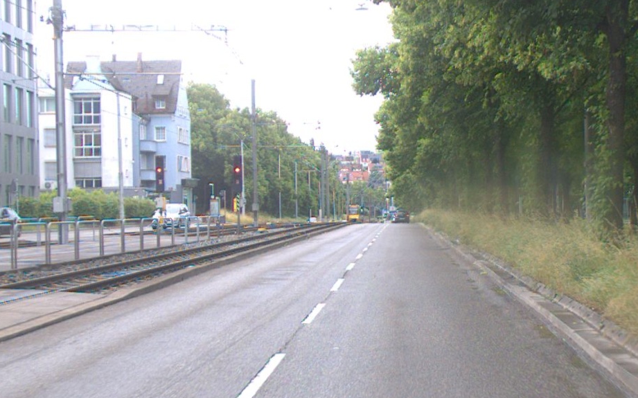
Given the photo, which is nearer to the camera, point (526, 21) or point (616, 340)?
point (616, 340)

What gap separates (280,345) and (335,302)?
243 inches

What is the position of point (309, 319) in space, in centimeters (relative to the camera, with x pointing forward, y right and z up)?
(1501, -11, -153)

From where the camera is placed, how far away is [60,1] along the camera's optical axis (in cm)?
4081

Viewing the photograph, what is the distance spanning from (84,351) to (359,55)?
2855cm

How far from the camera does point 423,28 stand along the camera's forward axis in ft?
92.6

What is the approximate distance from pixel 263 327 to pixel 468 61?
47.6 ft

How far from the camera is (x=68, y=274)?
2683 cm

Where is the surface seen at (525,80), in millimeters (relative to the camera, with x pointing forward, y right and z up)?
(27776, 5175, 2843)

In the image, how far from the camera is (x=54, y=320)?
47.5 ft

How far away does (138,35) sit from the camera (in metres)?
40.6

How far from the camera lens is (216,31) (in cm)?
4036

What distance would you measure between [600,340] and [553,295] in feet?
17.1

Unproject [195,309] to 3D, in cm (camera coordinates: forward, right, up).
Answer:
(1692, -182, -156)

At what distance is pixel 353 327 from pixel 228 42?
90.5 ft

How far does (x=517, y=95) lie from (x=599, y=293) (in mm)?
16604

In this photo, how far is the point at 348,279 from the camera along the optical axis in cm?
2348

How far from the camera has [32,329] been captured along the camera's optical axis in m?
13.5

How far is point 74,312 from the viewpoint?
15618 millimetres
